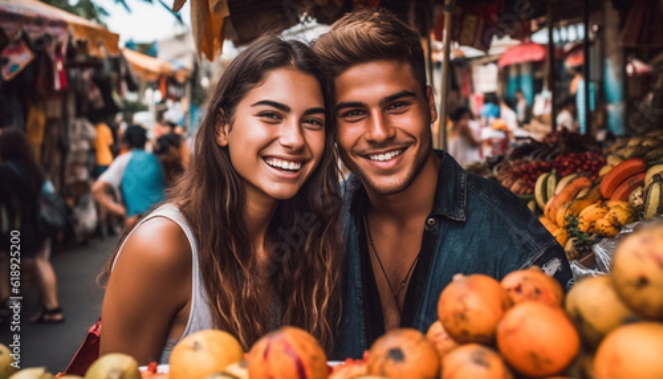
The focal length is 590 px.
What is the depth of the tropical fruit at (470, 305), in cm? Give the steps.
Opposite edges: (437, 305), (511, 305)
Actual size ≈ 15.4 cm
Apparent size = 511 - 437 = 74 px
Distance from the camera = focal length * actual size / apparent size = 590 * 15.4 / 74 = 122.8 cm
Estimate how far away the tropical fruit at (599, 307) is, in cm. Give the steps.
Opposite edges: (578, 281), (610, 331)
Actual size ≈ 12.1 cm
Apparent size = sqrt((610 - 578)^2 + (331 - 281)^2) = 59 px
Distance from the camera = focal length * actual size / apparent size = 590 * 12.1 / 59 = 121.0 cm
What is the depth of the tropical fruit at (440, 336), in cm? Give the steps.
Opposite edges: (430, 325), (451, 351)
Actual size ≈ 7.5 cm
Apparent size = sqrt((451 - 430)^2 + (351 - 325)^2) = 33 px
Distance from the camera = focal length * actual size / apparent size = 590 * 7.5 / 33 = 134.1 cm
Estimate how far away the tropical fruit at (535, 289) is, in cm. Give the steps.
Opposite edges: (500, 283), (562, 288)
Actual size ≈ 14.1 cm
Apparent size = sqrt((562 - 500)^2 + (288 - 283)^2) = 62 px
Distance from the camera = focal length * actual size / apparent size = 590 * 14.1 / 62 = 134.2 cm
